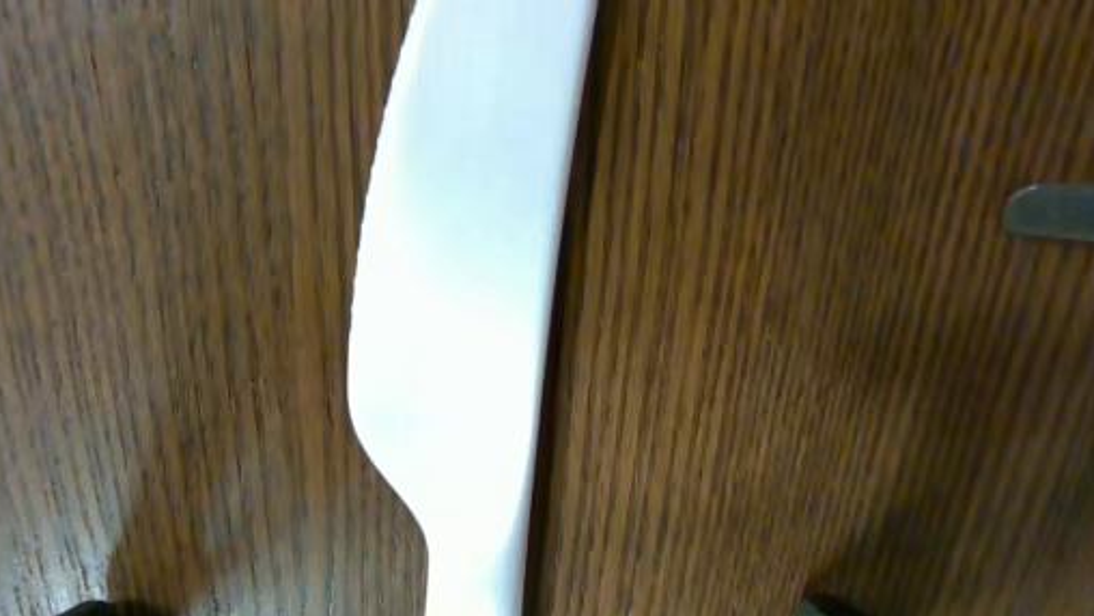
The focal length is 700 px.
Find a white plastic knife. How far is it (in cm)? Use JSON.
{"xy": [477, 132], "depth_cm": 7.2}
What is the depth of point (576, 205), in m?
0.077
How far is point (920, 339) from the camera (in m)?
0.082
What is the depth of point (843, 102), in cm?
7.3
